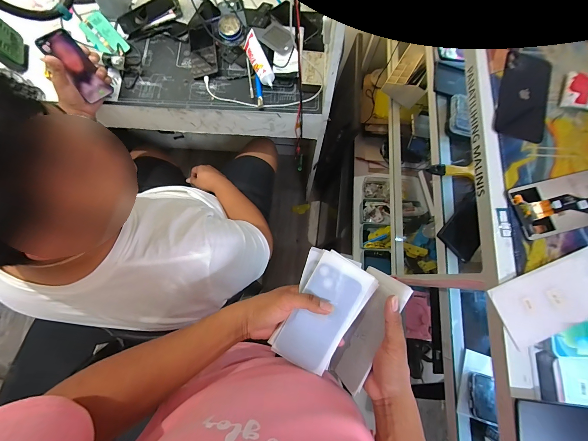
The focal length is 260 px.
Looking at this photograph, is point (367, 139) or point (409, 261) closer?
point (409, 261)

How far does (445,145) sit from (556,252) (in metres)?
0.317

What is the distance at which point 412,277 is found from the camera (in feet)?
1.960

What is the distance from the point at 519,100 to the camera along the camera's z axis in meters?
0.367

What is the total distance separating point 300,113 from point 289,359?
22.27 inches

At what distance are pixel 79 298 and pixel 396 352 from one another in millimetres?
475

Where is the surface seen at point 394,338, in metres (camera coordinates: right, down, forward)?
(0.128, 0.151, 0.334)

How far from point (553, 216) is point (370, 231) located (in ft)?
2.480

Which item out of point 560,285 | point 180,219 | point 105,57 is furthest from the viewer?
point 105,57

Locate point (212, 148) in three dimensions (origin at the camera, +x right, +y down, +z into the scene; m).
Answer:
(-0.440, -0.390, 1.418)

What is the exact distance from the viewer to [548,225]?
12.56 inches

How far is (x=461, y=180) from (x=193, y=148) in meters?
1.291

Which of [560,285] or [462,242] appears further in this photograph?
[462,242]

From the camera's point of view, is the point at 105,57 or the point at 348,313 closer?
the point at 348,313

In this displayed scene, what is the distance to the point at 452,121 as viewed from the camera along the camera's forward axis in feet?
1.805

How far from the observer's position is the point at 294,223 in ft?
4.568

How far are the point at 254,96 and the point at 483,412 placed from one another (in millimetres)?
803

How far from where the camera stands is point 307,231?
1372 mm

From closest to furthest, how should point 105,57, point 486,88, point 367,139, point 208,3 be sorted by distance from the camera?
point 486,88 < point 105,57 < point 208,3 < point 367,139

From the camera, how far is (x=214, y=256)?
0.452m

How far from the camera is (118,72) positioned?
69.8 centimetres

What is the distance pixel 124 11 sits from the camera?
73.3 centimetres

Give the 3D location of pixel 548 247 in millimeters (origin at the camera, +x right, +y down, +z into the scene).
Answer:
(313, 34, 322)
